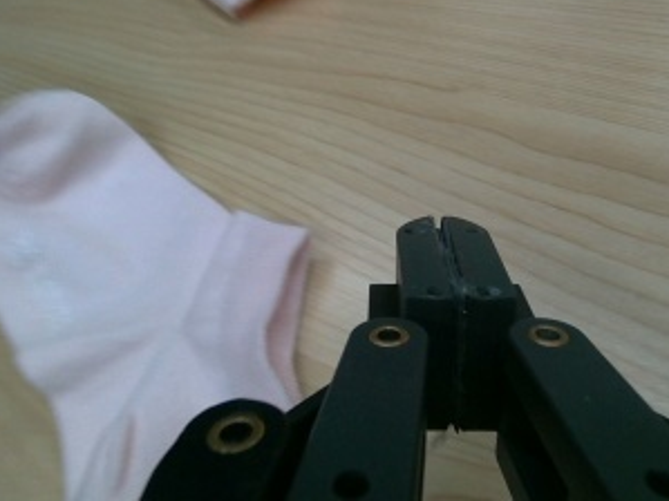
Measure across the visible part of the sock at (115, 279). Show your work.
Actual size ≈ 9.5 cm
Edges: (6, 334), (246, 215)
Apparent size = sqrt((246 - 6)^2 + (334 - 215)^2) = 268 px
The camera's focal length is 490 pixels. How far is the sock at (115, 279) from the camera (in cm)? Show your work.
Distance from the camera = focal length * actual size / apparent size = 490 * 9.5 / 268 = 17.4 cm
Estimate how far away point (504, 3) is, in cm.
20.9
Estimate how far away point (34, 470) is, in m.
0.142
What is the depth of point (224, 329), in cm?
14.9
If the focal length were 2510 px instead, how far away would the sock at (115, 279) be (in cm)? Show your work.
Distance from the camera = focal length * actual size / apparent size = 2510 * 9.5 / 268 = 89.0 cm
